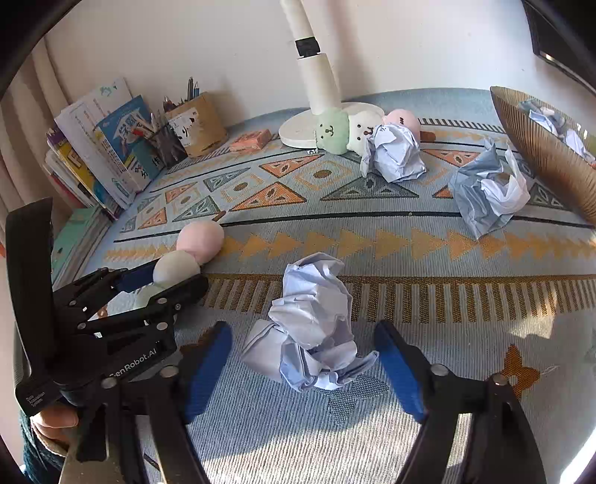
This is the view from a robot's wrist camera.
### Camera-wise, the surface at x=274, y=432 or the surface at x=124, y=295, which is closer? Answer in JSON.
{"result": "surface at x=274, y=432"}

### Say whether the surface at x=295, y=436 is located less than 3 inches from the camera that shot this. Answer in JSON.
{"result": false}

### How far off is the crumpled pale-blue paper ball at pixel x=313, y=319 from whoever took this picture? (Unit: inches) A rough figure will do. Answer in JSON.
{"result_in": 4}

### What depth would a depth sensor at the camera report for the surface at x=277, y=392? (Unit: inches) A rough figure will do. Answer in JSON.
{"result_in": 5}

### How far apart are the surface at x=384, y=83 and the surface at x=274, y=432 in real space, point to point? (Unit: inches) A rough figure will do. Answer in JSON.
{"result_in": 19}

### Of the surface at x=427, y=358 and the surface at x=384, y=83, which one is farther from the camera? Answer in JSON.
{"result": "surface at x=384, y=83"}

### If I drew a straight line from the surface at x=277, y=392 to the surface at x=427, y=358, how long would it be? (Unit: inches) A rough figure will do. Answer in JSON.
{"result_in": 3}

